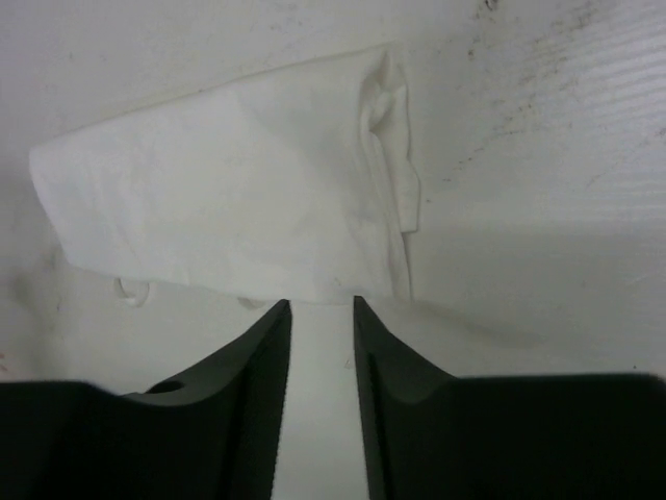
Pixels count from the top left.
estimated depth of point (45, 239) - 419 mm
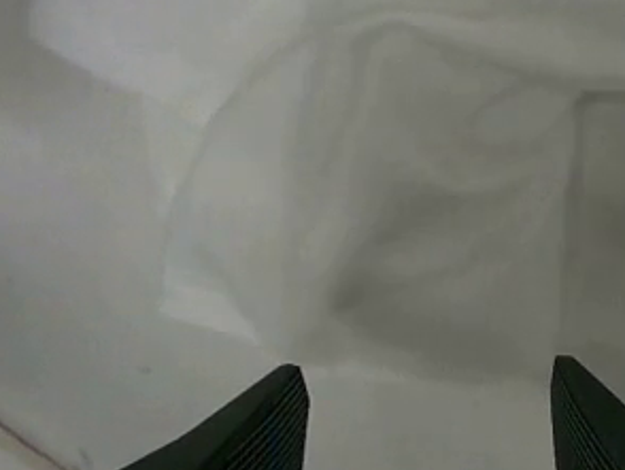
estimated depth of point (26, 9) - 246 mm
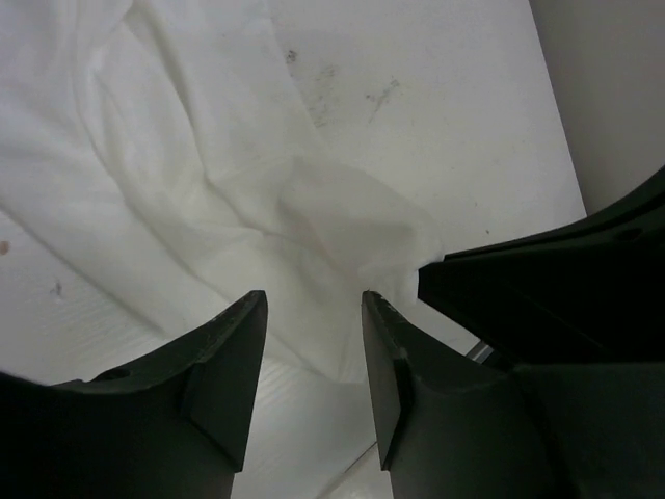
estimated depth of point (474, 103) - 397 mm
